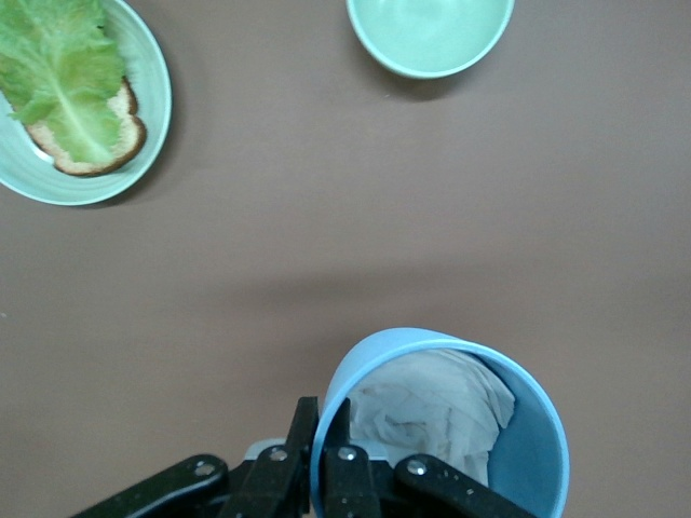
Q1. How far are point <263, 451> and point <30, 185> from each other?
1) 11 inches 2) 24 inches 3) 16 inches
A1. 3) 16 inches

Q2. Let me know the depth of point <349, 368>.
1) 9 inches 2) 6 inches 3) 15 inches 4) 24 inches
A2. 2) 6 inches

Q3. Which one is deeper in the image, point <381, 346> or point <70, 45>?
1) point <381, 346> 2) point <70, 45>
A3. 2) point <70, 45>

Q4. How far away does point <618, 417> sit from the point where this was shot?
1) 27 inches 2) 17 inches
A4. 2) 17 inches

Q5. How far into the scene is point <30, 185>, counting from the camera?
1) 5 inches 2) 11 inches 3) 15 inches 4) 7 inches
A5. 3) 15 inches

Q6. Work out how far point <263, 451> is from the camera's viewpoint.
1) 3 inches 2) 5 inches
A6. 2) 5 inches

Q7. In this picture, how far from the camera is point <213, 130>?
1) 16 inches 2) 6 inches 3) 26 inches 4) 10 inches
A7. 1) 16 inches

